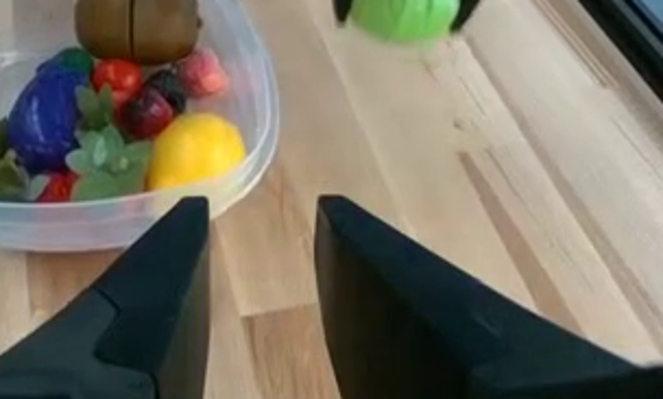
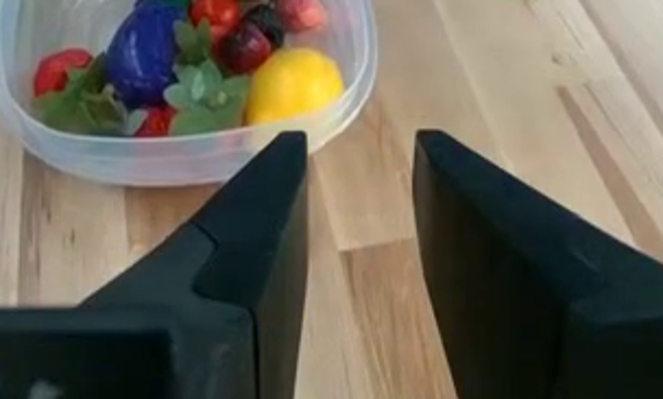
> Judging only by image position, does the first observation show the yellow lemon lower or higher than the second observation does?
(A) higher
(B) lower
B
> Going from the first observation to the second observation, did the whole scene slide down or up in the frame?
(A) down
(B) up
B
